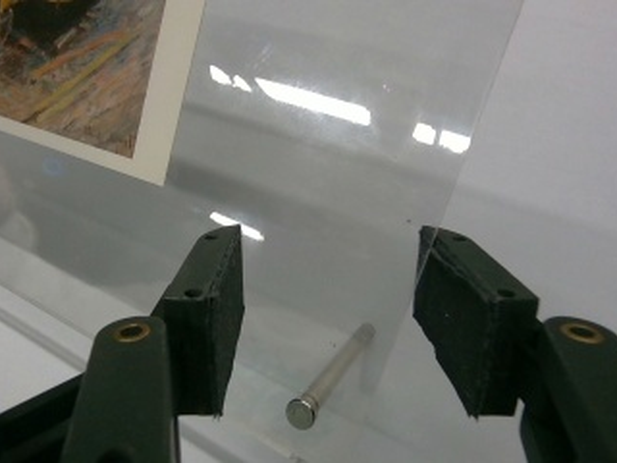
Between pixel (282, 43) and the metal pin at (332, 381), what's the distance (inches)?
Roughly 9.3 in.
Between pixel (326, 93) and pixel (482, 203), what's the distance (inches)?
Roughly 4.5 in.
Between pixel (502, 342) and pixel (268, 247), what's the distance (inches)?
Roughly 5.0 in.
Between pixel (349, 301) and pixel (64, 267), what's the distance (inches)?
Roughly 5.1 in.
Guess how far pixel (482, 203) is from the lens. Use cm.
Roughly 20.0 cm.
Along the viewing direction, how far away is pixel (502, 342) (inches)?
Roughly 2.9 in.
